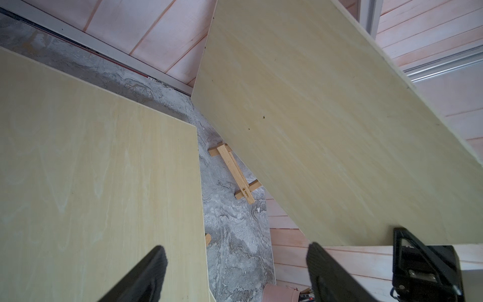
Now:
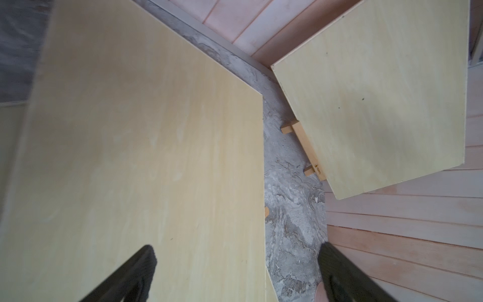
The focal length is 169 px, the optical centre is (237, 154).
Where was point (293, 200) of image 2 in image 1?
[237, 216]
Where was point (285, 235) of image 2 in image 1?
[230, 252]
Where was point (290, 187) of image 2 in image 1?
[233, 205]
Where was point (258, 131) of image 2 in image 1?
[195, 163]
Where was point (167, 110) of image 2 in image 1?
[81, 166]
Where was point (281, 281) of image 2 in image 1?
[229, 297]
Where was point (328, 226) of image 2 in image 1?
[271, 230]
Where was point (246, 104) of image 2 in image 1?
[181, 138]
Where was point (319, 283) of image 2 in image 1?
[265, 285]
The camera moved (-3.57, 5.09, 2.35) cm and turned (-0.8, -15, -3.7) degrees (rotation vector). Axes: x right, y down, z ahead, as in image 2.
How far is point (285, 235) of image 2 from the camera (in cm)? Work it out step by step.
Match in image 1: (230, 252)
Lens distortion: small, but non-square pixels can throw off triangulation
Depth by eye ≈ 41.9 cm
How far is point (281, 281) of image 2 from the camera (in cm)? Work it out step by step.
Match in image 1: (229, 297)
Lens distortion: small, but non-square pixels can throw off triangulation
Depth by eye ≈ 39.1 cm
